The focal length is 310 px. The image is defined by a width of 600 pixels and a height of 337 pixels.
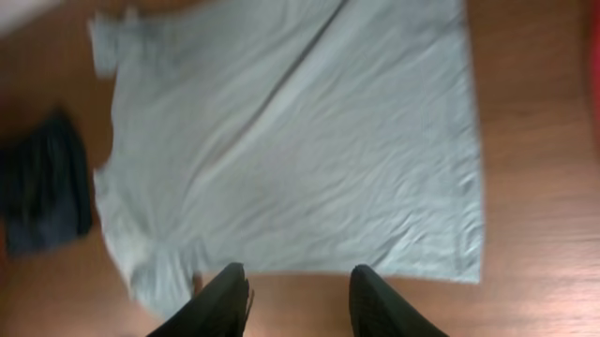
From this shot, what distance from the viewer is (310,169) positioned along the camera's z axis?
1.480 feet

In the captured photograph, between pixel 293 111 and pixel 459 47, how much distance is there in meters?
0.231

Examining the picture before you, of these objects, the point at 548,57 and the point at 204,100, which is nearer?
the point at 548,57

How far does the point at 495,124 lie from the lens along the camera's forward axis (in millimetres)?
364

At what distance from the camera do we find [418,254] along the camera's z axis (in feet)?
1.323

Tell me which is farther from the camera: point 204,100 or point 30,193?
point 30,193

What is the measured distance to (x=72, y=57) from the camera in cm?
62.2

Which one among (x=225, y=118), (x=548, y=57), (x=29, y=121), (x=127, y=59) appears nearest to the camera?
(x=548, y=57)

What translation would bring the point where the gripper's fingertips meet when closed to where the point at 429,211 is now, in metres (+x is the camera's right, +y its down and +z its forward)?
(0.173, 0.022, 0.301)

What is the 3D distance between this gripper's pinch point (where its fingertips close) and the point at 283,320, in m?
0.440

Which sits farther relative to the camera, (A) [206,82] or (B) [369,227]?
(A) [206,82]

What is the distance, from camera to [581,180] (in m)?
0.337

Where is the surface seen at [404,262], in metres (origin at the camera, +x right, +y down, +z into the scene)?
(0.145, 0.129, 0.410)

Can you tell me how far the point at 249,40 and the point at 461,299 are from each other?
0.474 m

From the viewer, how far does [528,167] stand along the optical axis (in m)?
0.354

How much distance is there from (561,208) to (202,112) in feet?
1.676

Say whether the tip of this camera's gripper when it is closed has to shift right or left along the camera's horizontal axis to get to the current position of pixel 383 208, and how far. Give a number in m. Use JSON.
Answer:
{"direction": "right", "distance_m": 0.119}

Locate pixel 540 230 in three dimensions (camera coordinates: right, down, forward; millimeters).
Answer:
(285, 74, 353)

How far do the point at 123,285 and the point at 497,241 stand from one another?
0.657 m

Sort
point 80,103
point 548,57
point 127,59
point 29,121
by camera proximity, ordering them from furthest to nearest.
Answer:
point 29,121
point 80,103
point 127,59
point 548,57

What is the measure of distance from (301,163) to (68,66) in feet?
1.811

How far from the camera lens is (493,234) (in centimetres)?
37.1

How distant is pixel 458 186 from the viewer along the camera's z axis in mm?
382

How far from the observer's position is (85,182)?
615 millimetres

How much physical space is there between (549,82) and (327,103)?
10.29 inches

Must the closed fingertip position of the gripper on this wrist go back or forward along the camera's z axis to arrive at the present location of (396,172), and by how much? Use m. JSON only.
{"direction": "forward", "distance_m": 0.313}

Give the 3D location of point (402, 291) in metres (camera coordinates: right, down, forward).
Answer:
(0.144, 0.170, 0.413)
